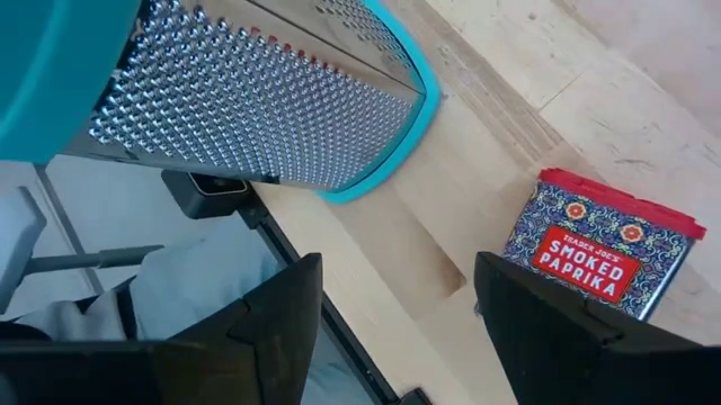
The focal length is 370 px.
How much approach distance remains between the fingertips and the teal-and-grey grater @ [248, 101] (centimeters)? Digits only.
3.7
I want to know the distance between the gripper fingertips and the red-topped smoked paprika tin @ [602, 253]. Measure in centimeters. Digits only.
9.9
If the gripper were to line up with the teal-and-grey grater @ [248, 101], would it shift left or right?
left
